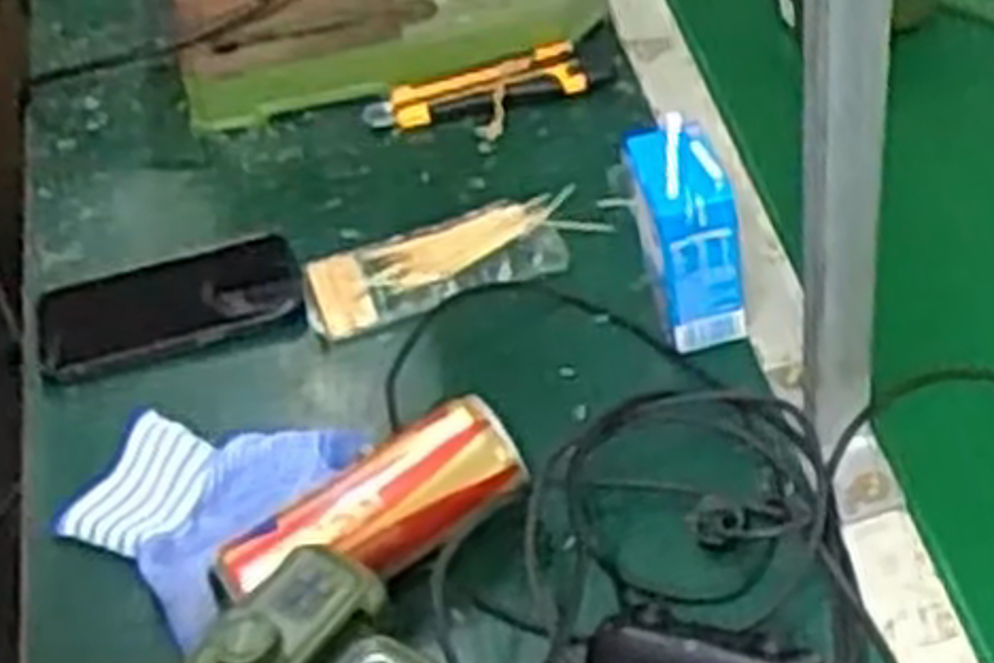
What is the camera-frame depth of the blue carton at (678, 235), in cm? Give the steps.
Edges: (664, 116), (725, 345)
Real size parallel to the image plane ≈ 12.7 cm
Size in the image = √((725 - 664)² + (345 - 116)²) = 237 px
Focal length ≈ 1560 px
Depth = focal length × real size / size in the image = 1560 × 12.7 / 237 = 83.6 cm
